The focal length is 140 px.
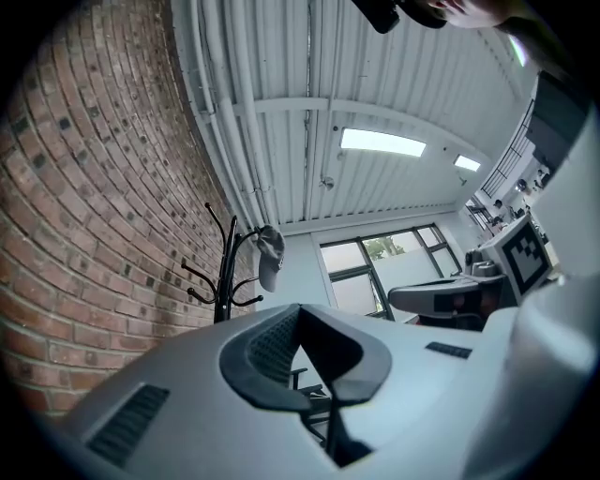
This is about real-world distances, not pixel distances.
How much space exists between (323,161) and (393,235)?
100.47 inches

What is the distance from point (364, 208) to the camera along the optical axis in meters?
2.654

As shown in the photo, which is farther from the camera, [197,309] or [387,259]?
[387,259]

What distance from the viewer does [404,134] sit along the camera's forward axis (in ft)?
4.565

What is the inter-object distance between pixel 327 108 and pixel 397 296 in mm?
1485

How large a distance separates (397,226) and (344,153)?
236.5 centimetres

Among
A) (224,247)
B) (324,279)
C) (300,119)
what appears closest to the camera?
(224,247)

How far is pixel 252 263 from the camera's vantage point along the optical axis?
2.159 metres

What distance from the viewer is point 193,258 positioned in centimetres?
70.6

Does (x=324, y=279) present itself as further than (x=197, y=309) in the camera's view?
Yes

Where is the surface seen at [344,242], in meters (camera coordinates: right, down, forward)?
(0.910, 0.074, 2.820)

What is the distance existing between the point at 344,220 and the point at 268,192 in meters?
1.702

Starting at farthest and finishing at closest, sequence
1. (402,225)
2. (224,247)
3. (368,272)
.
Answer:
(402,225) → (368,272) → (224,247)

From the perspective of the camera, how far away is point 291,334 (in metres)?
0.091

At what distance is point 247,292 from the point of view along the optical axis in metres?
1.655

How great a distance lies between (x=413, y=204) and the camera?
112.40 inches

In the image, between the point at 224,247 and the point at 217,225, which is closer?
the point at 224,247

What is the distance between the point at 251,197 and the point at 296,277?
4.400ft

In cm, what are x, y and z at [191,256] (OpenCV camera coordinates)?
(-61.6, 10.1, 68.8)

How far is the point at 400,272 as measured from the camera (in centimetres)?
251.5

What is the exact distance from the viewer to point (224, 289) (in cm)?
42.9

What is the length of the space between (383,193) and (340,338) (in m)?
2.929

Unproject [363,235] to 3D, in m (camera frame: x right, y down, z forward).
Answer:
(1.362, -0.064, 2.900)
